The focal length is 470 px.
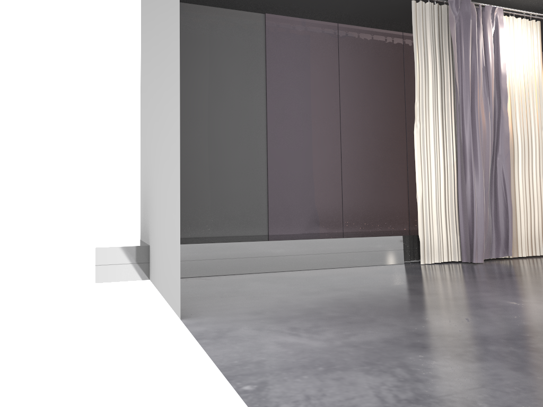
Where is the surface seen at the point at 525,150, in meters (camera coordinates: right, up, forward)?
(2.99, 0.35, 5.53)

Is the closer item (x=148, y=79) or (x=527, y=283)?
(x=527, y=283)

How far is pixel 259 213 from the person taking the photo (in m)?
5.57

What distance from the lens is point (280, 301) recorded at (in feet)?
9.99

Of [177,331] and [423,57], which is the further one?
[423,57]

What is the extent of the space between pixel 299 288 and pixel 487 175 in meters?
2.79

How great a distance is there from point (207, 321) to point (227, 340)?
41 cm

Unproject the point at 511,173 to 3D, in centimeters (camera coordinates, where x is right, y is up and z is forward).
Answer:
(277, 8, 541)

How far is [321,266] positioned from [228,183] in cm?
151

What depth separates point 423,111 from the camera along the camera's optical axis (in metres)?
5.04

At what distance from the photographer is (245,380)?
5.35 ft

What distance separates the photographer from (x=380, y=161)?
6.17 metres

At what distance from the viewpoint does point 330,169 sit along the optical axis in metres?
5.91

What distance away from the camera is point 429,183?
5008 millimetres

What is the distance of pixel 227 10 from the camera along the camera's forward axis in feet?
18.4

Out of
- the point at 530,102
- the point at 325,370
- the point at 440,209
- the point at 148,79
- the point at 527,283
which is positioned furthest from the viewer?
the point at 530,102

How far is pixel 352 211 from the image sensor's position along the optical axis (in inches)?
235

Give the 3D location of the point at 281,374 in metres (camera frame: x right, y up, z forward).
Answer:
(0.04, -0.70, 1.68)

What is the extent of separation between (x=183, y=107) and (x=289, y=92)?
4.37ft

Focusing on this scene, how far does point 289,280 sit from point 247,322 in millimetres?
1489

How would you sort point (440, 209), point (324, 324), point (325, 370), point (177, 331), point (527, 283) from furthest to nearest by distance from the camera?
point (440, 209) → point (527, 283) → point (177, 331) → point (324, 324) → point (325, 370)

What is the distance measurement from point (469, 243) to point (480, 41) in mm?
2216
